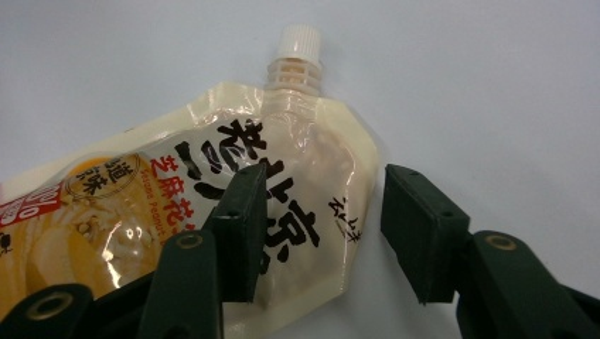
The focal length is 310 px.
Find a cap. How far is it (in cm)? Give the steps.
Location: (300, 36)
Edges: (280, 39), (319, 48)
Span in pixels = sqrt((319 - 280)**2 + (48 - 39)**2) = 40 px
True span ~ 1.7 cm
Depth = focal length * true span / span in pixels = 310 * 1.7 / 40 = 13.2 cm
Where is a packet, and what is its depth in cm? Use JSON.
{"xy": [130, 192], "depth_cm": 10.4}
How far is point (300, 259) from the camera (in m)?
0.093
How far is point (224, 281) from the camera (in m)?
0.068
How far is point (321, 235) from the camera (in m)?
0.095
